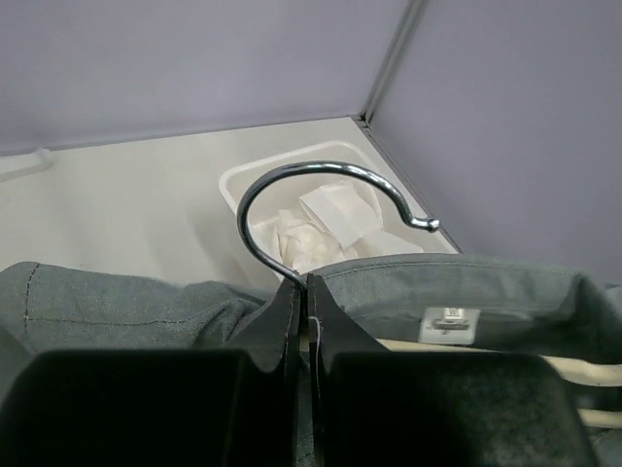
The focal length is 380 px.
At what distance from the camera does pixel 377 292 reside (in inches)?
7.59

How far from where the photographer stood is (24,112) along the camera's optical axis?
2.180 feet

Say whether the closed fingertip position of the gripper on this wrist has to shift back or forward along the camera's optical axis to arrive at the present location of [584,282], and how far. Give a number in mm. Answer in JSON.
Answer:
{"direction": "forward", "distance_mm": 61}

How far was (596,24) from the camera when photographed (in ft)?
1.943

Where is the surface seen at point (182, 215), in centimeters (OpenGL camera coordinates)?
(-24.4, 4.0, -70.7)

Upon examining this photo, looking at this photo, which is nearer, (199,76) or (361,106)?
(199,76)

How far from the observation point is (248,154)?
2.798 feet

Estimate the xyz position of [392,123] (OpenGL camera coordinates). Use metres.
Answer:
(0.214, 0.307, -1.019)

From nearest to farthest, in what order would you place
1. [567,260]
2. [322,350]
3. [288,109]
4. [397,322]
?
[322,350] → [397,322] → [567,260] → [288,109]

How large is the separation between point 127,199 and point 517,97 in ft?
2.501

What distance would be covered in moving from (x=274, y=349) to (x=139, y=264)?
0.616 meters

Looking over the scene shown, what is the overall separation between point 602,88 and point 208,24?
0.680m

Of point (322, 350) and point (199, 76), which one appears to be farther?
point (199, 76)

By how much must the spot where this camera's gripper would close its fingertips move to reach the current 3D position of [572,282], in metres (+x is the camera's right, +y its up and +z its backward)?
(0.150, -0.007, -0.064)

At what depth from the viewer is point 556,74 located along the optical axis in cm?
65.5

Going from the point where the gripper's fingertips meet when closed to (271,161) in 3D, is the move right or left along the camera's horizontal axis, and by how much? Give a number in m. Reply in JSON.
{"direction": "left", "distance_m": 0.064}

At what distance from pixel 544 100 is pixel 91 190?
84.1 centimetres

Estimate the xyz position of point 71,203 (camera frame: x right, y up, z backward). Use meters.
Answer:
(-0.425, 0.058, -0.661)

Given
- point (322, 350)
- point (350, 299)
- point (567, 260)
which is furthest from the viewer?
point (567, 260)

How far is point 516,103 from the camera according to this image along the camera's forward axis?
0.725 metres

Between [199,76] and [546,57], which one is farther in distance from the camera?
[199,76]

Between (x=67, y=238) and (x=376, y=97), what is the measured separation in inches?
31.91

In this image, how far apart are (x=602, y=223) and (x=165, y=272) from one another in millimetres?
750

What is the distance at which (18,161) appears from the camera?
0.671 m

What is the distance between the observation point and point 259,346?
0.079 metres

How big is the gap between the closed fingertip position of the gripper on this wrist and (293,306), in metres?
0.043

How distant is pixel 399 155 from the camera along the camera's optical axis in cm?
102.1
